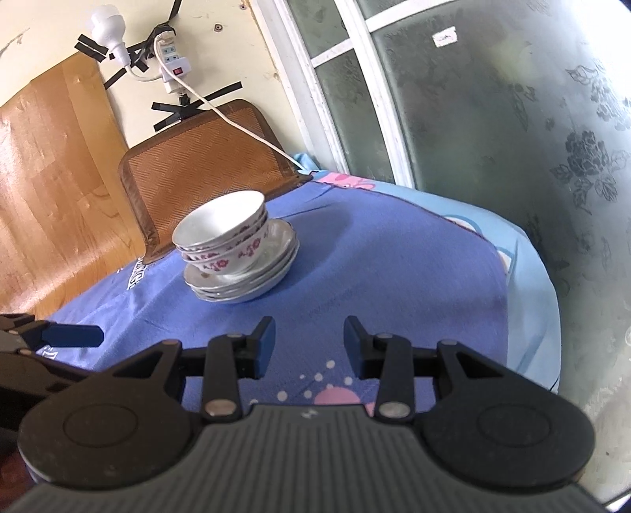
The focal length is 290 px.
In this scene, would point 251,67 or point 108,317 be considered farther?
point 251,67

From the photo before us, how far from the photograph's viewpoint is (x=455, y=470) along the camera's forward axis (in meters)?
0.033

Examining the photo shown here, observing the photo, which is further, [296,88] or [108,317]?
[296,88]

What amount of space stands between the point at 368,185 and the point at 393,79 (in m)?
0.184

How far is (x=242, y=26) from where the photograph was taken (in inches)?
22.68

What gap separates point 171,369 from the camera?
2.85 inches

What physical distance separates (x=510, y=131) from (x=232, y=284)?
13.82 inches

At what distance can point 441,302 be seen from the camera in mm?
198

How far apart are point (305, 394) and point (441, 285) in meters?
0.128

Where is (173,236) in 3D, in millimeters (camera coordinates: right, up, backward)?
(-122, 15, -252)

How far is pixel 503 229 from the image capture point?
24.1 cm

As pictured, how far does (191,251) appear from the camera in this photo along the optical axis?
0.766 ft

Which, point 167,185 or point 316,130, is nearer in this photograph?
point 167,185

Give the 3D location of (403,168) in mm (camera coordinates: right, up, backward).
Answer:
(167, 144, -471)

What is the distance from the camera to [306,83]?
64.8 centimetres

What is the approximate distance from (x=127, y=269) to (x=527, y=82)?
0.716 metres

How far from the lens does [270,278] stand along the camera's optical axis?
0.246 metres
